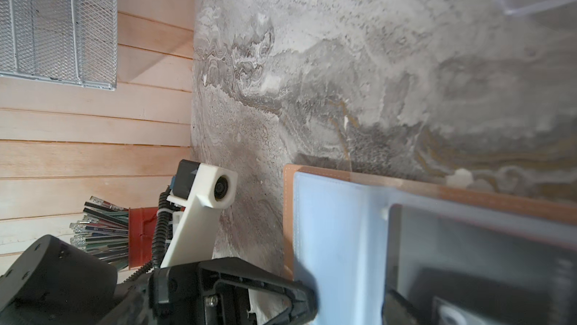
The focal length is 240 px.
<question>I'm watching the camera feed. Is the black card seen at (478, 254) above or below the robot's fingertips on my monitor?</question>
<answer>above</answer>
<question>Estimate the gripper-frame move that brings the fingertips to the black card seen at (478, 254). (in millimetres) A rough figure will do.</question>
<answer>right 77 millimeters, up 23 millimeters, forward 1 millimeter</answer>
